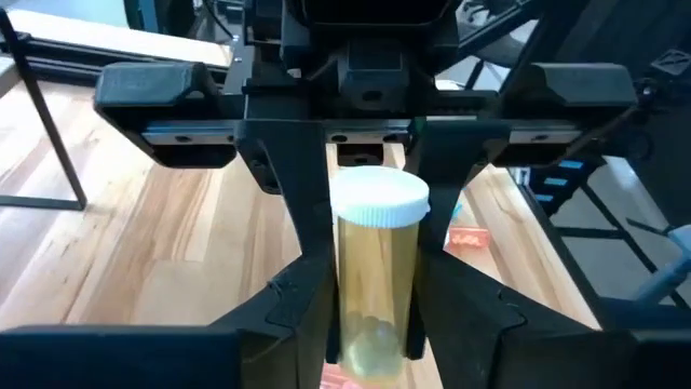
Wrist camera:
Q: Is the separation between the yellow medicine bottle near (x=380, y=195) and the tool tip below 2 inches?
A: yes
